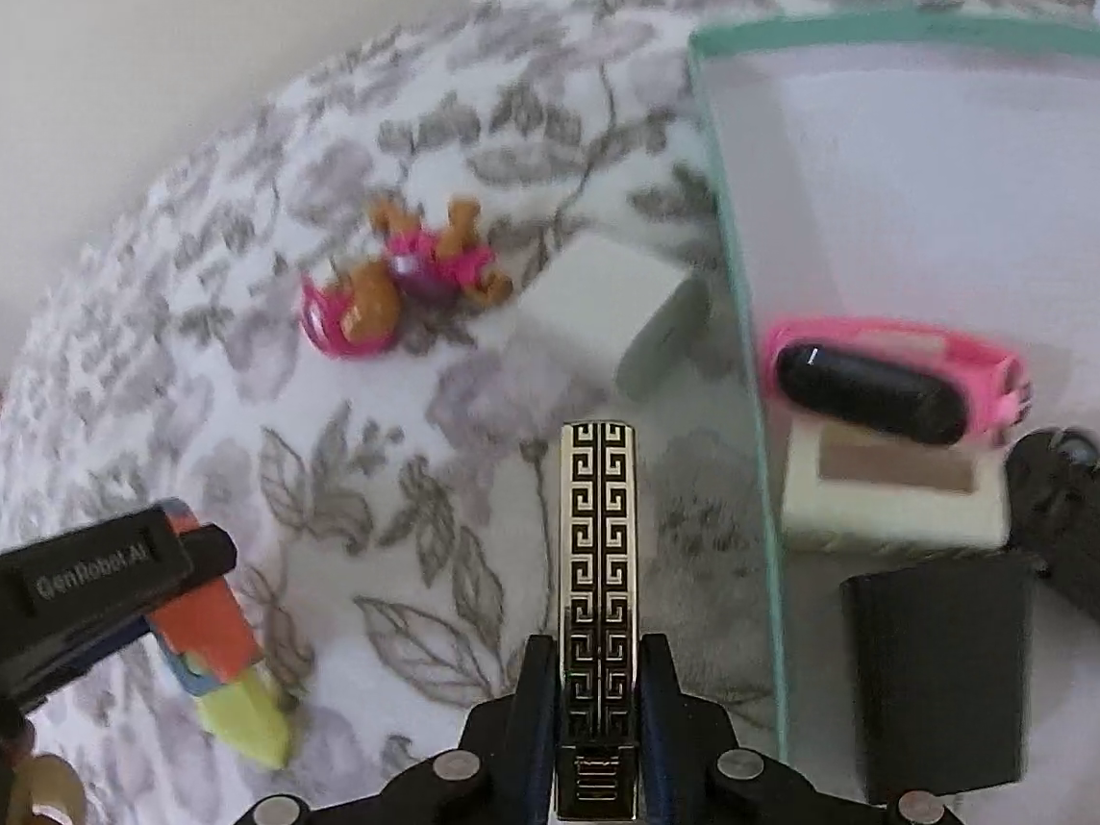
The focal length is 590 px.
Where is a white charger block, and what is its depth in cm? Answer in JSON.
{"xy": [628, 311], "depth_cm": 15.7}
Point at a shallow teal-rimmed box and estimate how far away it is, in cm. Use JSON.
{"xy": [758, 416], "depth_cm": 13.3}
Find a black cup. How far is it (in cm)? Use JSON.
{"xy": [945, 676], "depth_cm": 10.2}
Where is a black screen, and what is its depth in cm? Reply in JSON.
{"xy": [878, 387], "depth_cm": 11.1}
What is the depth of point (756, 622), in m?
0.15
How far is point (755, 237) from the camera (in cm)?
17.7
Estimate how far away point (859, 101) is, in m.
0.18
